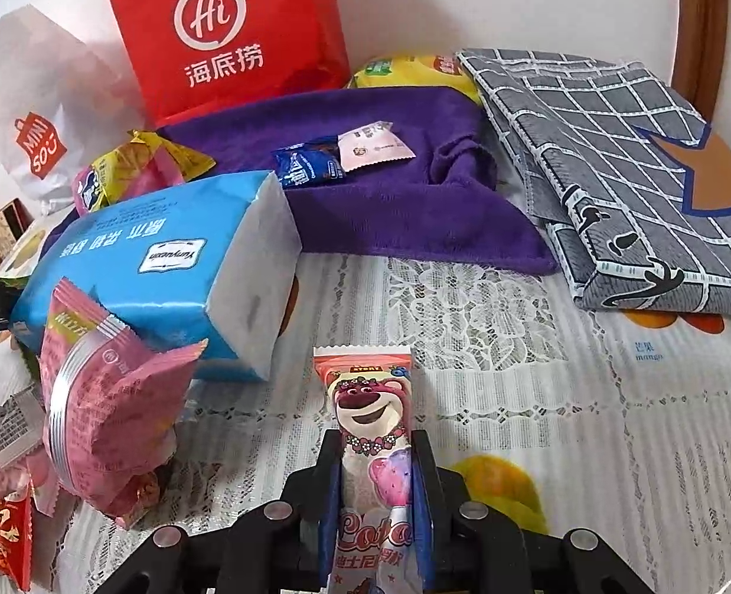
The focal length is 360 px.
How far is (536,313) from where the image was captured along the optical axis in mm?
153

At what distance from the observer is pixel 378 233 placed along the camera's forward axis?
18.1cm

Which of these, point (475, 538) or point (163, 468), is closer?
point (475, 538)

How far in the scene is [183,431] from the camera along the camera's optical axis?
13.4 cm

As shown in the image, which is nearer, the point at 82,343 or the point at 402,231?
the point at 82,343

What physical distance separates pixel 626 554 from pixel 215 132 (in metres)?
0.457

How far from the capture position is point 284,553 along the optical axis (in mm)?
62

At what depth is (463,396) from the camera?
13.1 centimetres

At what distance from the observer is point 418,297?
0.167m

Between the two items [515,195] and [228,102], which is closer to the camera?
[515,195]

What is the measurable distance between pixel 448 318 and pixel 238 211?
0.098m

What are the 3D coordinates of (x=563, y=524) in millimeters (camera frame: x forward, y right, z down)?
(91, 67, 74)

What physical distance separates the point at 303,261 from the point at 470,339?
9.7 cm

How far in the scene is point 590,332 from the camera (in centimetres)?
14.2

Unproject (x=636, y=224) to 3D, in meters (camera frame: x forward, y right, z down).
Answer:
(0.137, 0.128, -0.040)

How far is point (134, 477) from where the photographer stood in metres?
0.097

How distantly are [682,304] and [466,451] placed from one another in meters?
0.132

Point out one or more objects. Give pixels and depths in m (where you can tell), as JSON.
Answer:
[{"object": "red packet", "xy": [6, 532]}, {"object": "pink snack bag", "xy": [104, 420], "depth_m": 0.083}, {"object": "towel", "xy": [399, 207], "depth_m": 0.170}, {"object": "grey checked folded cloth", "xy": [641, 178], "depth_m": 0.190}]
